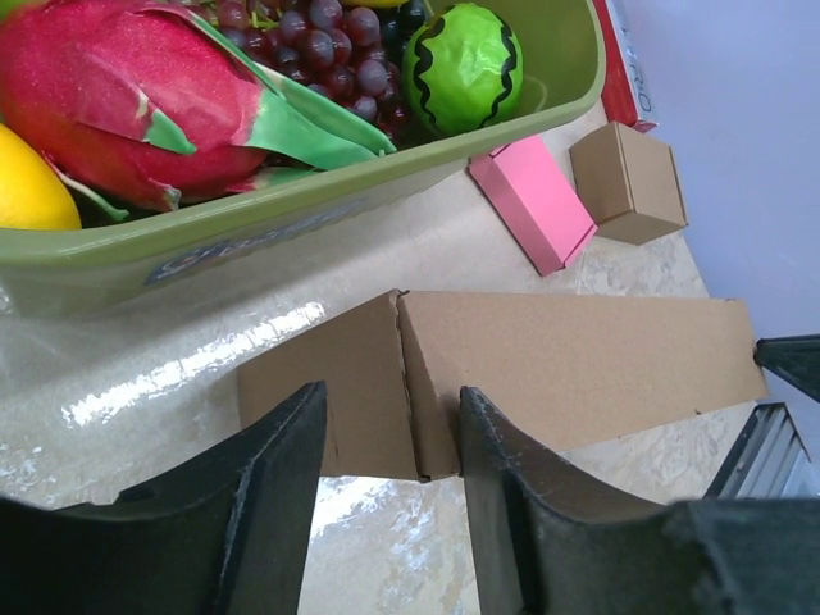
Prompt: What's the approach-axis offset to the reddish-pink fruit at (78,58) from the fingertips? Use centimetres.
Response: That'd be 12 centimetres.

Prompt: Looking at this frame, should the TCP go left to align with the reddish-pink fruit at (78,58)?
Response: yep

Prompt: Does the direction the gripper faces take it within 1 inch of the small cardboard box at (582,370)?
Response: nope

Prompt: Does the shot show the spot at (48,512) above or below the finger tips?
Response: In the shot, the spot at (48,512) is below the finger tips.

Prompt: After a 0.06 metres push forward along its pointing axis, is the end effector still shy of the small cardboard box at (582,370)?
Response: nope

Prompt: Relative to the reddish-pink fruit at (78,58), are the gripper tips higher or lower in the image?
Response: In the image, the gripper tips appear lower than the reddish-pink fruit at (78,58).

